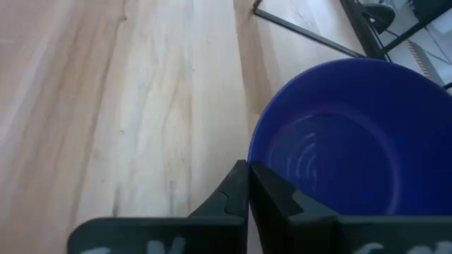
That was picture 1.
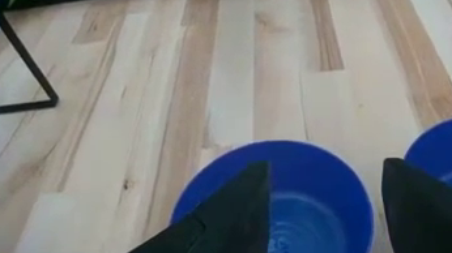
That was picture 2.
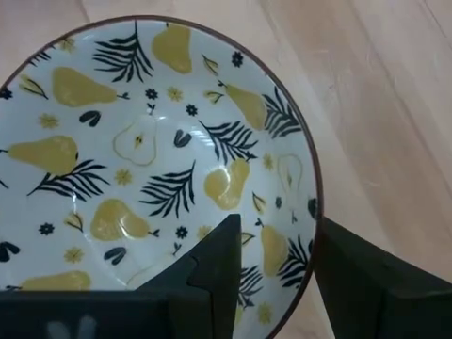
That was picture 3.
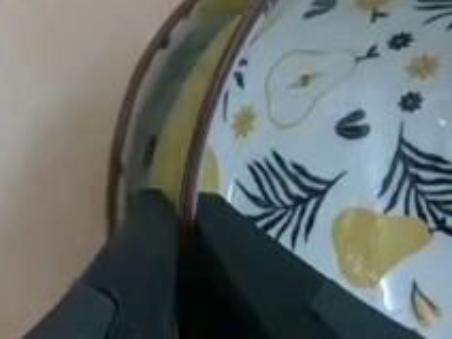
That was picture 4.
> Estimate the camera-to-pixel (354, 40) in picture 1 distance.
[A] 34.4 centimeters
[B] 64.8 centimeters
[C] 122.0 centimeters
[A] 34.4 centimeters
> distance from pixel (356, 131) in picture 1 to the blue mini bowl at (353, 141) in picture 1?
0.6 centimeters
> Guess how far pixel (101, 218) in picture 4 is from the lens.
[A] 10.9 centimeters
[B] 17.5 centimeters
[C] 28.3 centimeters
[B] 17.5 centimeters
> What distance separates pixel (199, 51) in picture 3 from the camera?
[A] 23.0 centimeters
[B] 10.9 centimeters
[B] 10.9 centimeters
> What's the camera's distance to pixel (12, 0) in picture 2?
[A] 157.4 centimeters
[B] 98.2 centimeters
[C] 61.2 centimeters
[C] 61.2 centimeters
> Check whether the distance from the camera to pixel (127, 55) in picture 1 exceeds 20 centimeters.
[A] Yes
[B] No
[B] No
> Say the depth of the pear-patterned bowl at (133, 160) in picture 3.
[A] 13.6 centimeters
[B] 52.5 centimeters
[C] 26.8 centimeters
[A] 13.6 centimeters
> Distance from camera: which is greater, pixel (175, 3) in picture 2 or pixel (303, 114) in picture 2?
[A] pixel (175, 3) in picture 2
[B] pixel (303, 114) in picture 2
[A] pixel (175, 3) in picture 2
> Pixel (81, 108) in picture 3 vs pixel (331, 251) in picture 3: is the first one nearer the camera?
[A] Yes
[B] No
[B] No
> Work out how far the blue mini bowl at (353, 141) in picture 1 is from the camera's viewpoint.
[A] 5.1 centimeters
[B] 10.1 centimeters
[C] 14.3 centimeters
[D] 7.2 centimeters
[C] 14.3 centimeters
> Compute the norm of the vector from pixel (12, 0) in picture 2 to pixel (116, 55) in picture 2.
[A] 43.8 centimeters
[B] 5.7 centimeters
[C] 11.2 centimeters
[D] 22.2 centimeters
[D] 22.2 centimeters
